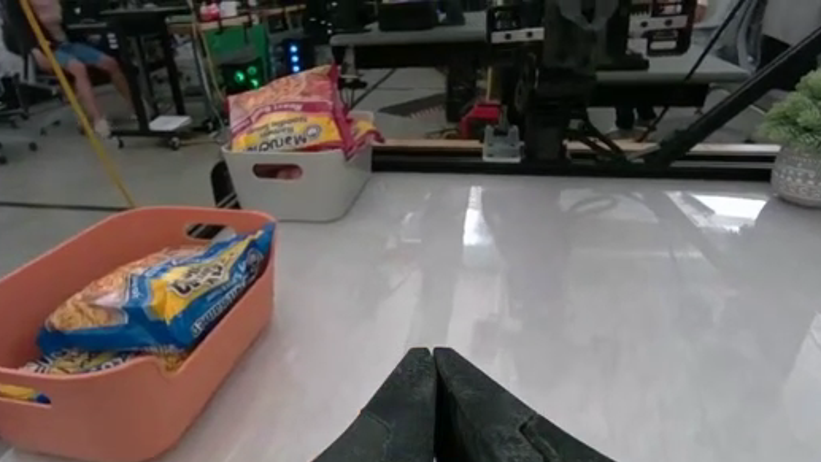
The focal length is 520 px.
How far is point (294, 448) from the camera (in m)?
0.295
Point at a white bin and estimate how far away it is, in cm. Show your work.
Position in the image: (313, 197)
Edge pixels: (234, 185), (365, 182)
Size in pixels = √((365 − 234)² + (185 − 182)²) = 131 px
Actual size ≈ 15.1 cm
Distance from the camera = focal length × actual size ÷ size in pixels = 520 × 15.1 ÷ 131 = 59.9 cm
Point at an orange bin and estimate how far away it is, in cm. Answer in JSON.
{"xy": [123, 410], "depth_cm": 25.7}
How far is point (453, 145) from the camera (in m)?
0.750
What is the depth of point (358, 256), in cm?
49.9
